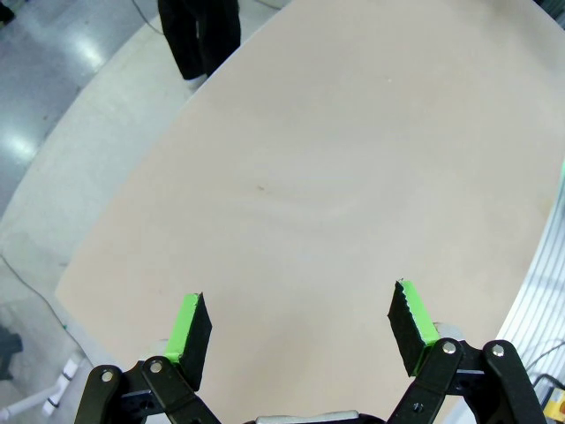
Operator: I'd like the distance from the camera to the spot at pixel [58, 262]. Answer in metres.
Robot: around 1.365m
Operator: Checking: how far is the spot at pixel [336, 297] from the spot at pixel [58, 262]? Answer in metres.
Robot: around 1.562m
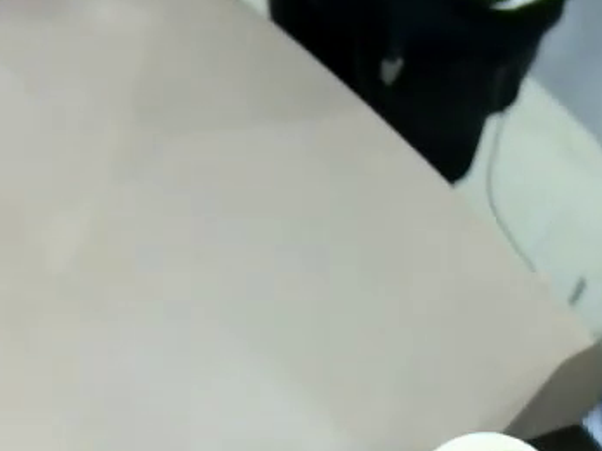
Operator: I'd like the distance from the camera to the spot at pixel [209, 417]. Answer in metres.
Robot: around 0.434m
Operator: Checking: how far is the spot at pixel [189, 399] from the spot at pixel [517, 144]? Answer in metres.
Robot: around 1.503m
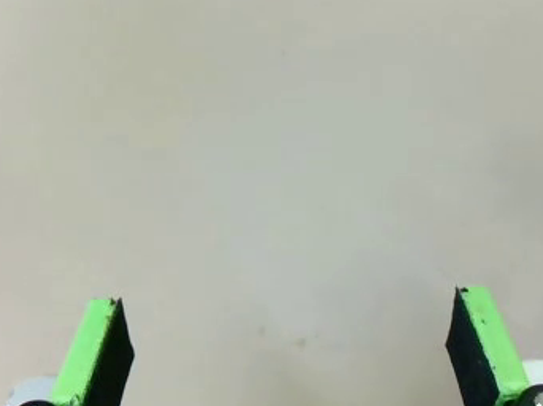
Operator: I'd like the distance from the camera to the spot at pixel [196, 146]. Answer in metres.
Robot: around 0.389m
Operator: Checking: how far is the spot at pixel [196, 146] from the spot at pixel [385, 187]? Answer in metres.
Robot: around 0.129m
